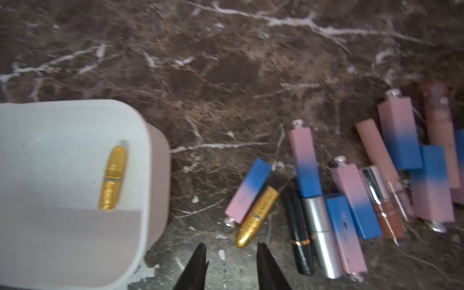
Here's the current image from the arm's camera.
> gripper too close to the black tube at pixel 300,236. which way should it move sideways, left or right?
left
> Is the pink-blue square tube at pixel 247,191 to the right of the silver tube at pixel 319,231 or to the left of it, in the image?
left
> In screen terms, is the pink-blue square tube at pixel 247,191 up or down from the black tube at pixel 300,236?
up
